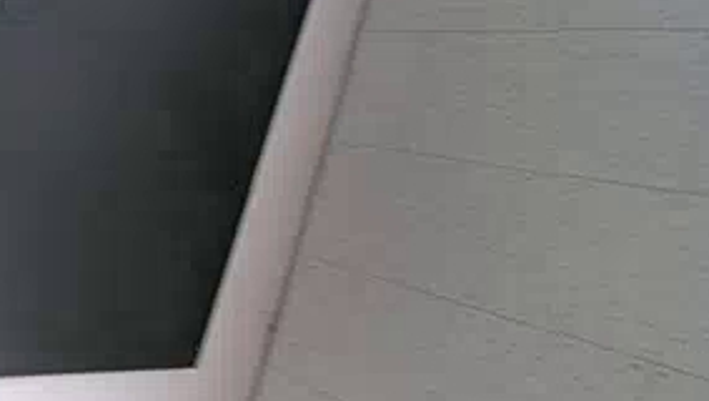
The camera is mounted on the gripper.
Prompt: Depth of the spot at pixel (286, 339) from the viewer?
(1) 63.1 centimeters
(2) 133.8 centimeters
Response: 2

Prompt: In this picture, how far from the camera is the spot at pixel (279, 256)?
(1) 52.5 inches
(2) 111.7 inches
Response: 1

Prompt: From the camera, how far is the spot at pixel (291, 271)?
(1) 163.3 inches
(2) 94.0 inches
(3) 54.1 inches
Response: 3

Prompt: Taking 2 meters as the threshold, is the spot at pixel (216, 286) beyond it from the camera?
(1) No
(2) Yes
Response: 1

